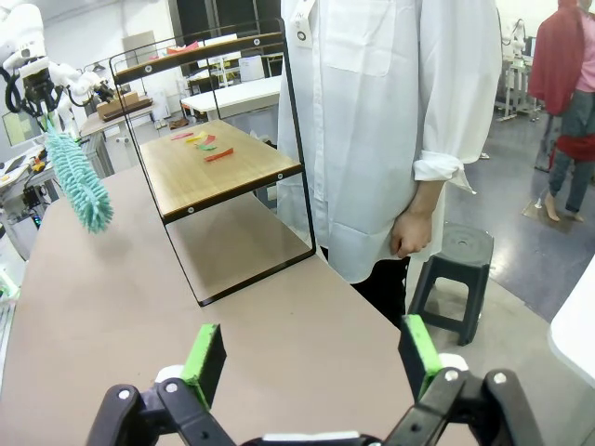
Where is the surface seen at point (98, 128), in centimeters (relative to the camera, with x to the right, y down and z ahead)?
(-132.8, -68.4, 187.6)

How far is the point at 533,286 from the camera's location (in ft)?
4.491

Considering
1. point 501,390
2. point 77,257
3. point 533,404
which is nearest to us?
point 501,390

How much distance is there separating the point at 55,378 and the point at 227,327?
0.954 feet

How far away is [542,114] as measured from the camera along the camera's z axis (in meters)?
3.514

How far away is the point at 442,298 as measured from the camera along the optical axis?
55.71 inches

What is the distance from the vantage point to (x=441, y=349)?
1.216 metres

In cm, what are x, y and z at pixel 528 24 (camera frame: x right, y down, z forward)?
(302.6, -271.6, 300.8)

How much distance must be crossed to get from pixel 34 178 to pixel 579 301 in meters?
2.666

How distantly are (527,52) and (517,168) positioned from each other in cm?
219.8

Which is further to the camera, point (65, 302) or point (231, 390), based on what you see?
point (65, 302)

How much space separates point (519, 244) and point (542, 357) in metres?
0.772

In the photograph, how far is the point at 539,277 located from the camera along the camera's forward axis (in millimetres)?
1407

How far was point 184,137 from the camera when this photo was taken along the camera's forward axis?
67.0 centimetres

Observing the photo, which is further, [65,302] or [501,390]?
[65,302]

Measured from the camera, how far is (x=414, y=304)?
1.324m

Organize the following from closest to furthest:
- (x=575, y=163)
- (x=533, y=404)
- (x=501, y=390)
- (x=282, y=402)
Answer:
(x=501, y=390), (x=282, y=402), (x=533, y=404), (x=575, y=163)

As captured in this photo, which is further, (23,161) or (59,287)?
(23,161)

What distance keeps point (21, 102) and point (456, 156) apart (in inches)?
37.89

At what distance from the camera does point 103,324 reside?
0.465m

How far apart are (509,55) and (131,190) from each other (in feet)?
14.691

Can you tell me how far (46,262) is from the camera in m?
0.640

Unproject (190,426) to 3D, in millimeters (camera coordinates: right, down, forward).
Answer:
(-30, 54, 79)
